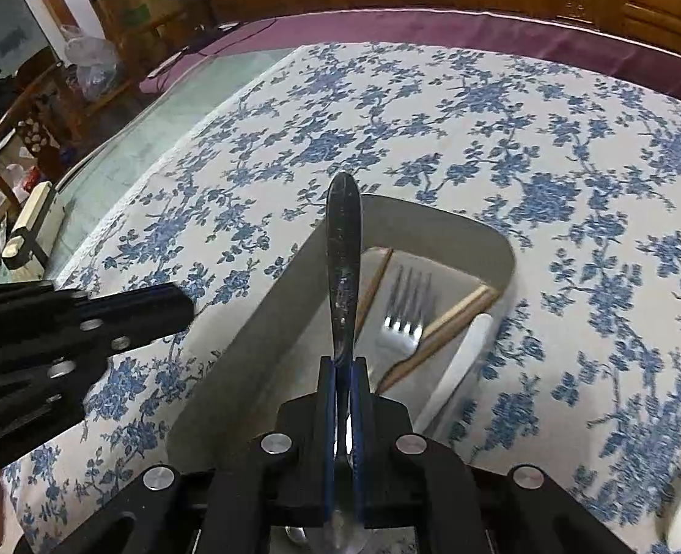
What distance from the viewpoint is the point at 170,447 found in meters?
0.174

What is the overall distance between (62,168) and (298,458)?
1270mm

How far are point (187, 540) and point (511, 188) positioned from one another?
313mm

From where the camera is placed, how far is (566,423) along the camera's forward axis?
0.176 metres

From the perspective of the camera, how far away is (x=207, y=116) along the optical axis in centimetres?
52.7

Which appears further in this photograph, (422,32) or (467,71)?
(422,32)

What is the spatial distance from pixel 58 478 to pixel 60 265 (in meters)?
0.311

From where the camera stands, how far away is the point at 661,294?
0.196 metres

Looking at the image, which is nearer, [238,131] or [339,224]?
[339,224]

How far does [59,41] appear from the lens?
1.238 metres

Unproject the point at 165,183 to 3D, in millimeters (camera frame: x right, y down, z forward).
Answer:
(-221, -117, 430)

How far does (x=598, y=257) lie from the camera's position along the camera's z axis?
22.7 centimetres

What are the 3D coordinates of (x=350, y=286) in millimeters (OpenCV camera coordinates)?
(3, 3, 125)

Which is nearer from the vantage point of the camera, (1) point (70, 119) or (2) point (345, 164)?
(2) point (345, 164)

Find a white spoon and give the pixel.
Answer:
(458, 365)

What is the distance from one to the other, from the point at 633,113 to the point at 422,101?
0.259 meters

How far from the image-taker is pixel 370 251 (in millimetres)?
281

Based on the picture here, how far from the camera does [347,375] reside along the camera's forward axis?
113 millimetres

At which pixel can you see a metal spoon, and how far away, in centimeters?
(342,256), 12.6 centimeters
